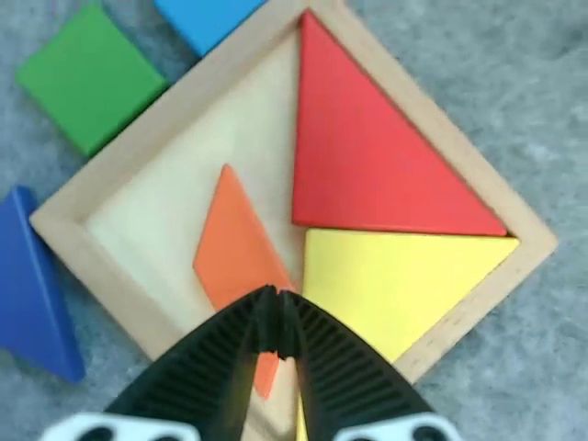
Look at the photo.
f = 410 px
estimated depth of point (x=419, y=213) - 0.133 m
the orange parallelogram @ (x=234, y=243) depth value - 0.136 m
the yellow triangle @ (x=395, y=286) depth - 0.132 m
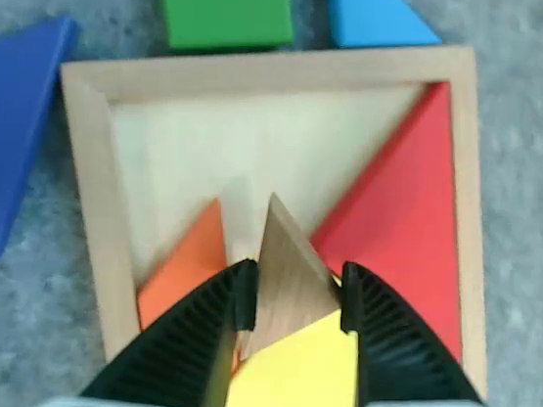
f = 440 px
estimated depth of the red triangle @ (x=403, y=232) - 0.139 m
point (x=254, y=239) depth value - 0.137 m
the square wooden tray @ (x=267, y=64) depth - 0.124 m
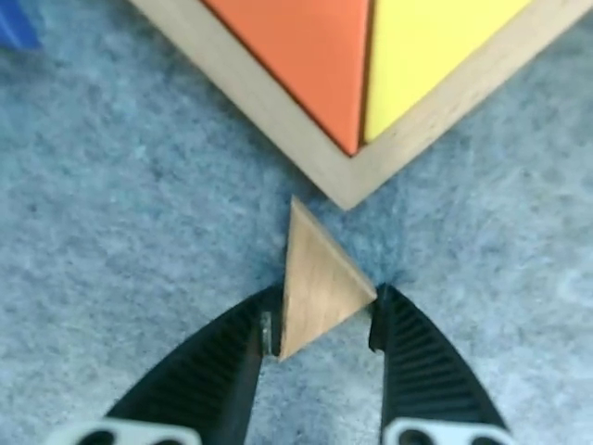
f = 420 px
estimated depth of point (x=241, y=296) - 0.118 m
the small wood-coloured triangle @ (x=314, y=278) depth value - 0.106 m
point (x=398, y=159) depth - 0.092 m
